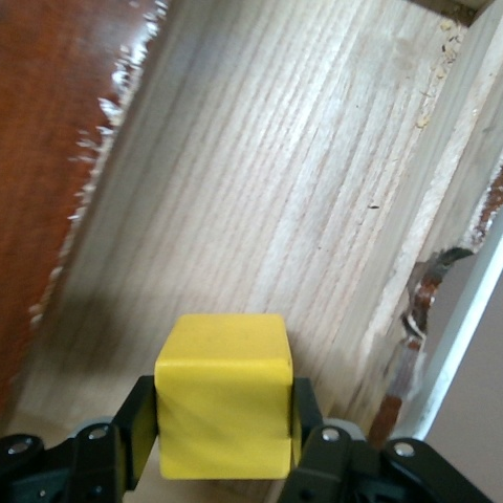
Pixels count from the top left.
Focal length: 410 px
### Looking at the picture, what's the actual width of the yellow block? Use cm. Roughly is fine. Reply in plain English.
The yellow block measures 5 centimetres across.

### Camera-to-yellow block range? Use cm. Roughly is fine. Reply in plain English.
Seen from the camera, the yellow block lies at a depth of 14 centimetres.

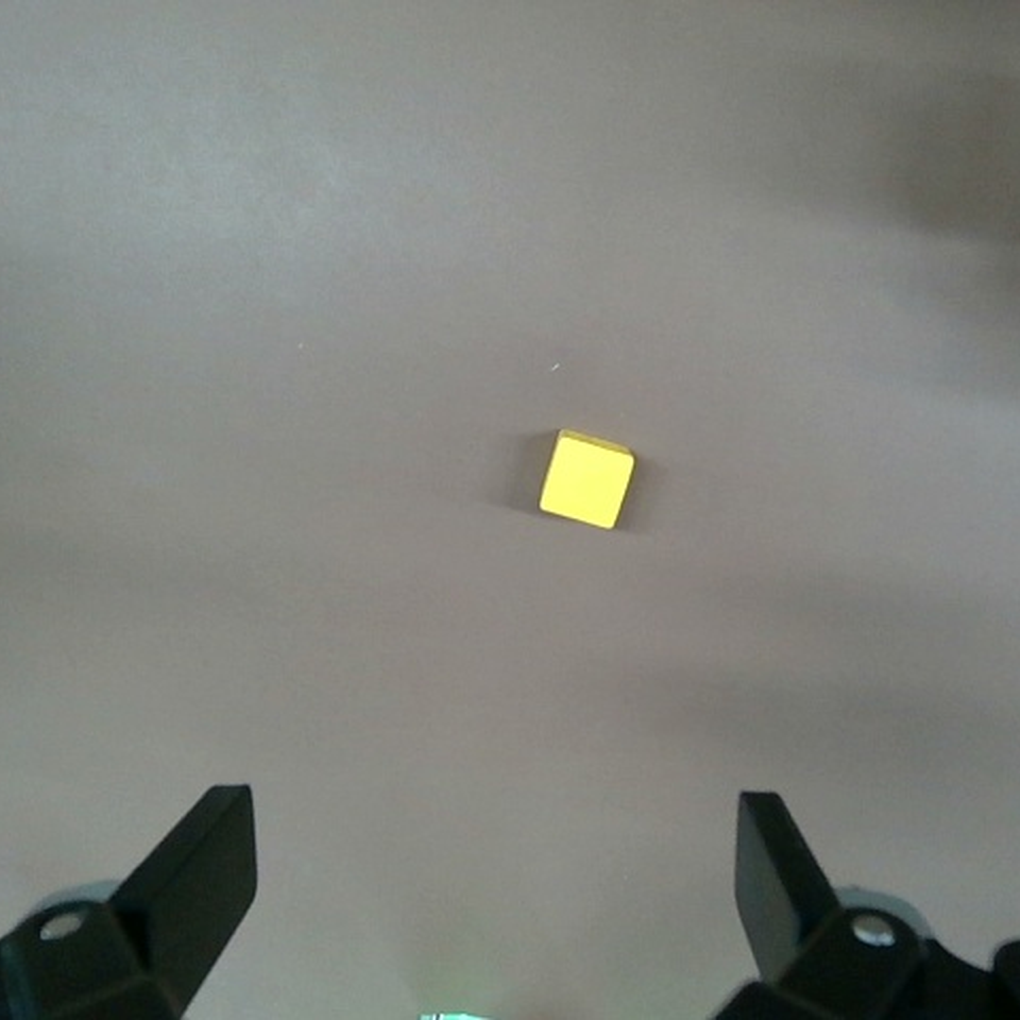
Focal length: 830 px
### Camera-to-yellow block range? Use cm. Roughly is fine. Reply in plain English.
Seen from the camera, the yellow block lies at a depth of 53 centimetres.

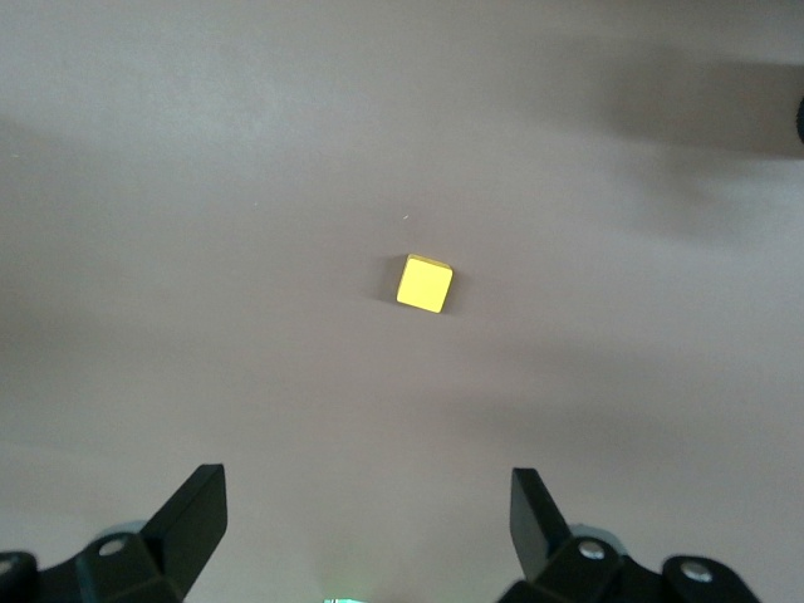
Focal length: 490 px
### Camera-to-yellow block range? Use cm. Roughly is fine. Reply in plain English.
Seen from the camera, the yellow block lies at a depth of 53 centimetres.

